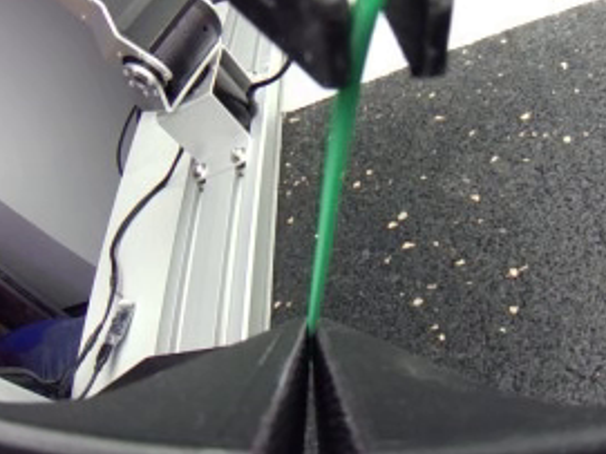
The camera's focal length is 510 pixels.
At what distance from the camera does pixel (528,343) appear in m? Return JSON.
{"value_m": 0.237}
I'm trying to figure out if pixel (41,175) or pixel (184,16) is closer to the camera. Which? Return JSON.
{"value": "pixel (184,16)"}
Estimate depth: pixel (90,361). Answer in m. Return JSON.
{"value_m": 0.412}
